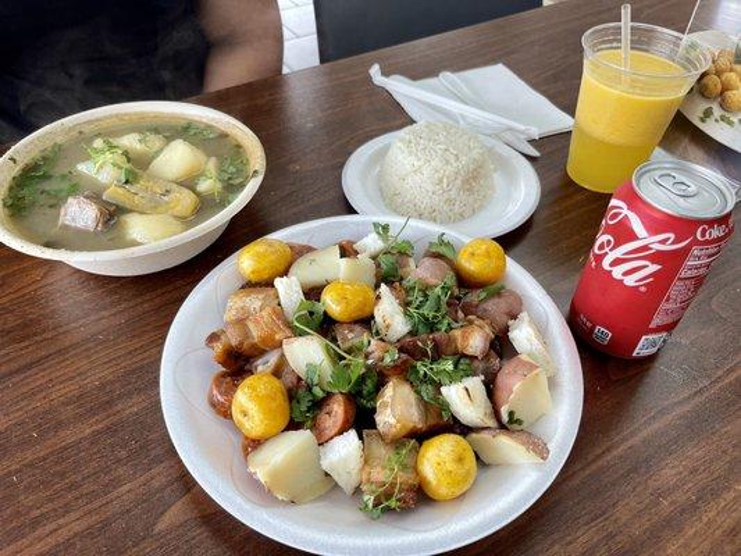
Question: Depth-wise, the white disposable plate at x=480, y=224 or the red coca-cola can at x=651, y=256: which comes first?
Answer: The red coca-cola can.

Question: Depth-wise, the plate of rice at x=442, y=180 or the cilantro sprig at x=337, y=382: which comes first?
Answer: The cilantro sprig.

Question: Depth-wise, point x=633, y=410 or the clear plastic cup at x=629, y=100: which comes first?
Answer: Point x=633, y=410.

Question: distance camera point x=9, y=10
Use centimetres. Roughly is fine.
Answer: 81 centimetres.

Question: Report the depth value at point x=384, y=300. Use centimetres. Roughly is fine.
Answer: 52 centimetres.

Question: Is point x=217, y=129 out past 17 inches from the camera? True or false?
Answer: True.

